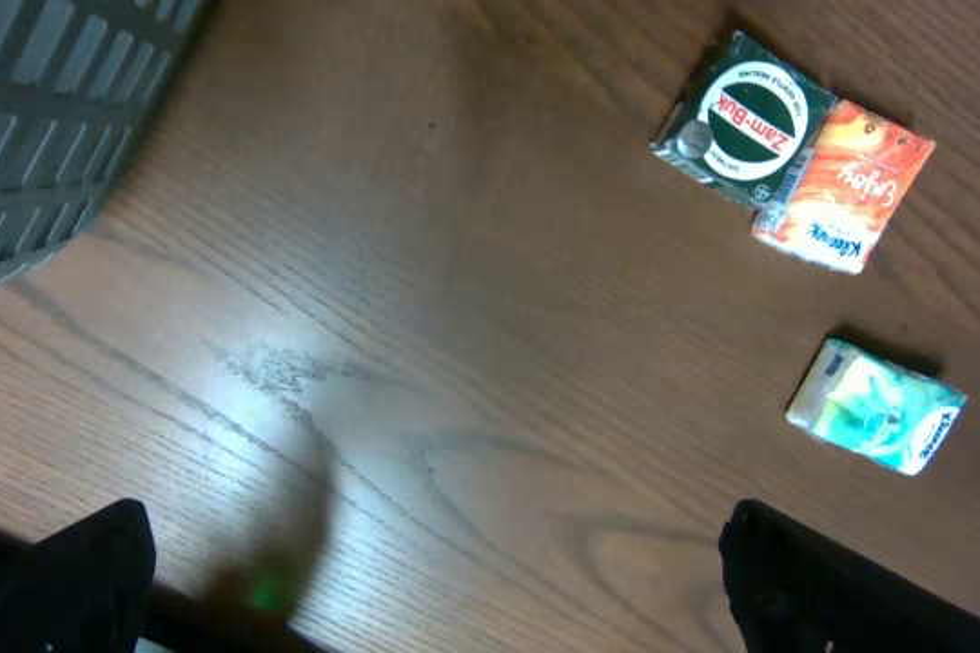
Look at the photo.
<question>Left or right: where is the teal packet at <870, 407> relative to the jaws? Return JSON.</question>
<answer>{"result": "right"}</answer>
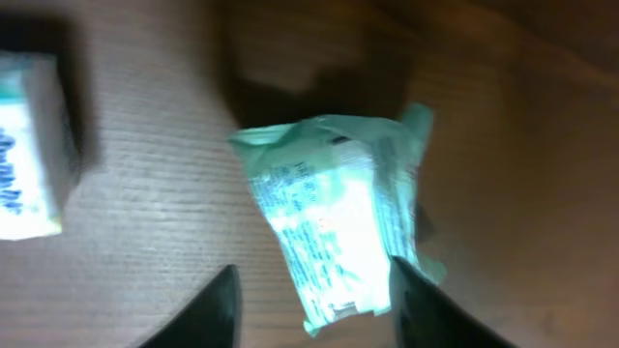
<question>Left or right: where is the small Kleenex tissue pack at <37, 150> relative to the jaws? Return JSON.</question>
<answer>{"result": "left"}</answer>
